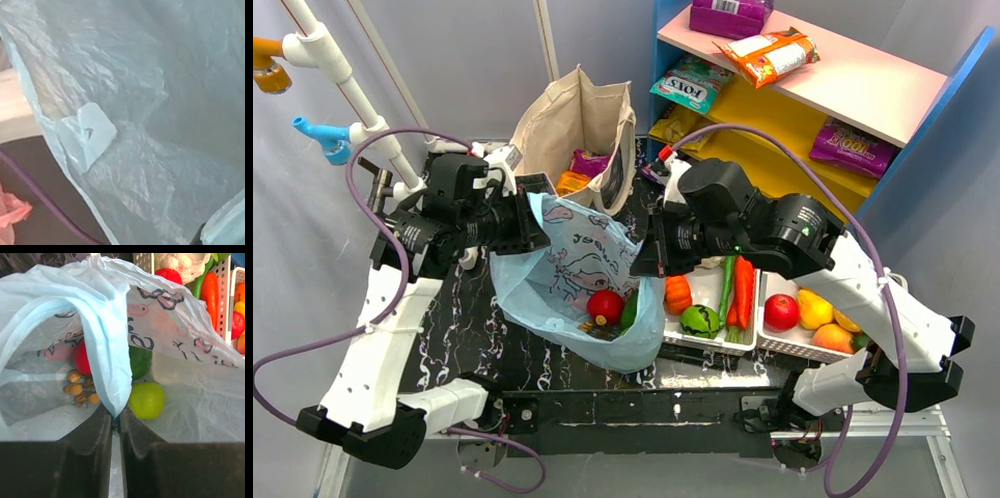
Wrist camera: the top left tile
more distant of the point at <29, 52> / the point at <202, 45>:
The point at <202, 45>.
camera range to the point at <122, 60>:
31.6cm.
camera distance difference the point at <10, 188> vs the point at <56, 54>:
52.6cm.
